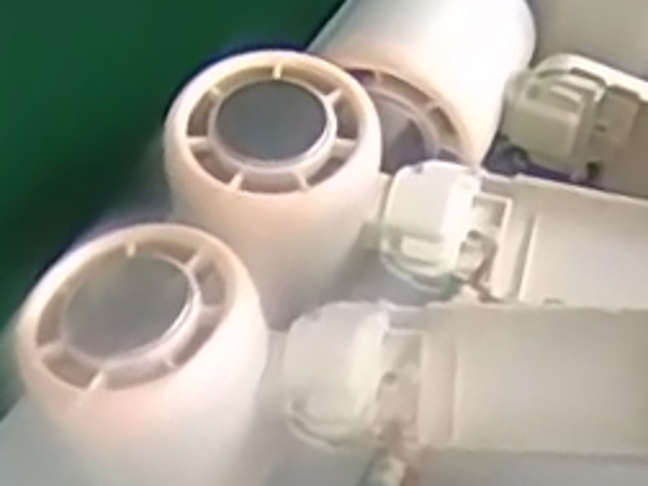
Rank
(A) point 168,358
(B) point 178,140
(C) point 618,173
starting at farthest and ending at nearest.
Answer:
(C) point 618,173 > (B) point 178,140 > (A) point 168,358

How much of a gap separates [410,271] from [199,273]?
63 mm

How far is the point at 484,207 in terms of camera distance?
0.40 meters

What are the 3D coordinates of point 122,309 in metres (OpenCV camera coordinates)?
(-0.047, 0.015, 0.339)

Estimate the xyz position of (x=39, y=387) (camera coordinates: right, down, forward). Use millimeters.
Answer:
(-64, 32, 333)

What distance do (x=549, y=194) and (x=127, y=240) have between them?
0.392ft

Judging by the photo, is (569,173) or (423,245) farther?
(569,173)

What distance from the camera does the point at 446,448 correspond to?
32.9cm

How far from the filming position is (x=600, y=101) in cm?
39.5

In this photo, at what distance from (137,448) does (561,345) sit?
0.339ft

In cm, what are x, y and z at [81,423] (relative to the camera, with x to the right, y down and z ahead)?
(-5.5, 4.1, 33.2)

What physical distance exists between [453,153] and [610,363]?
3.37 inches

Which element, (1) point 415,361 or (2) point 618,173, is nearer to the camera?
(1) point 415,361

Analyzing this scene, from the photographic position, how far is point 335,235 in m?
0.38

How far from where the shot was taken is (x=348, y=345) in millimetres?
350

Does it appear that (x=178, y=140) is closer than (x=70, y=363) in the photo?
No

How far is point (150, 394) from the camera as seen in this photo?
12.88 inches

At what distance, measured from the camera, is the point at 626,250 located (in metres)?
0.40

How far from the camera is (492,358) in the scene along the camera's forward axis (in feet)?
1.14

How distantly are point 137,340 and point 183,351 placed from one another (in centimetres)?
1.2

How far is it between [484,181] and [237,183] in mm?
74

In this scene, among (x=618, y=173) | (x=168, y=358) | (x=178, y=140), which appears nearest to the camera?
(x=168, y=358)

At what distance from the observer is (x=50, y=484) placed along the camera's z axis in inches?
14.35
